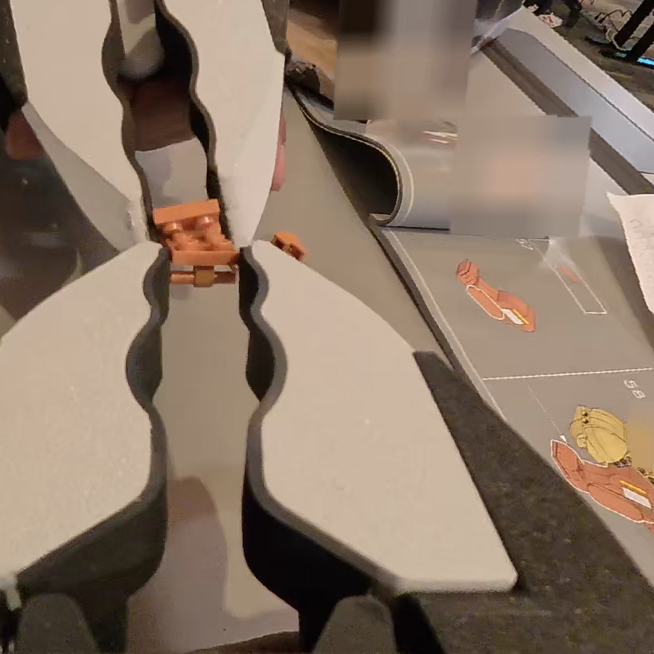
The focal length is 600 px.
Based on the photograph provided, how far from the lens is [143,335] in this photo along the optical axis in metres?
0.093

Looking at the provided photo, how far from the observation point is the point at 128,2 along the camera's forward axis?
0.174 m

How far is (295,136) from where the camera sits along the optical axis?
0.353m

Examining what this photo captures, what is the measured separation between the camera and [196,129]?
0.518 ft

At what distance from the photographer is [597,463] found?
27.8 cm

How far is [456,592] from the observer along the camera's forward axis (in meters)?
0.069

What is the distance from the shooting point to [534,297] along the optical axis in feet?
1.118

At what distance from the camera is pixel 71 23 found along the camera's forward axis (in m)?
0.145
